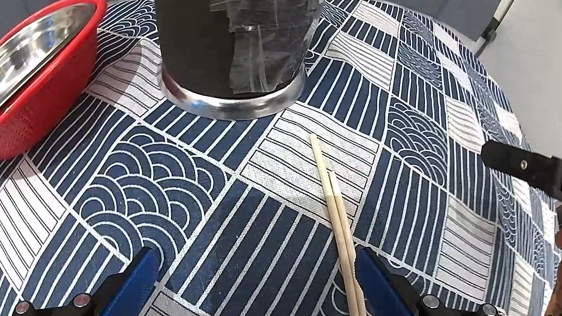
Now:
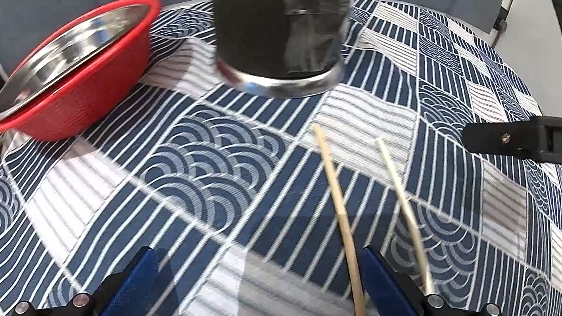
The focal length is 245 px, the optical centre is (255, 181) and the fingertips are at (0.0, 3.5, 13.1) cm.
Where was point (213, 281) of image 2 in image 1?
out of view
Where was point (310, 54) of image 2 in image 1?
[259, 74]
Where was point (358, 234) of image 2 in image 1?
[293, 284]
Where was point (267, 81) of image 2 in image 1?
[212, 100]
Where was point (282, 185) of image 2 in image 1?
[217, 227]
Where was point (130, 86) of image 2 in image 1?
[75, 97]
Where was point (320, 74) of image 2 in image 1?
[273, 93]
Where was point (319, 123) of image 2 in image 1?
[265, 152]
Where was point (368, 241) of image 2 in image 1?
[305, 290]
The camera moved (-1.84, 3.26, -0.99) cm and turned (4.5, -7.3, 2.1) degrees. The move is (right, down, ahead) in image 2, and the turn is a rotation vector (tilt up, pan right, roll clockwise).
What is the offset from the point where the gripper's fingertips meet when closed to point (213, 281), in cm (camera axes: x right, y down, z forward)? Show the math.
Match in image 1: out of view, so can't triangulate
Depth ≈ 10.9 cm
Right of the camera ≈ -2.0 cm
Down from the camera ≈ 4.8 cm
From the fingertips = (right, down, depth) − fingertips = (-2.0, 4.8, 10.9) − (0.0, 3.5, 13.1) = (-2.0, 1.3, -2.2) cm
Between the fingers? maybe
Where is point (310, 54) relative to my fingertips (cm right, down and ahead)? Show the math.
Match in image 1: (259, 74)
Lens distortion: too large to triangulate
Depth ≈ 14.4 cm
Right of the camera ≈ 3.7 cm
Down from the camera ≈ -8.5 cm
From the fingertips = (right, down, depth) − fingertips = (3.7, -8.5, 14.4) − (0.0, 3.5, 13.1) = (3.7, -12.0, 1.3) cm
Between the fingers? no
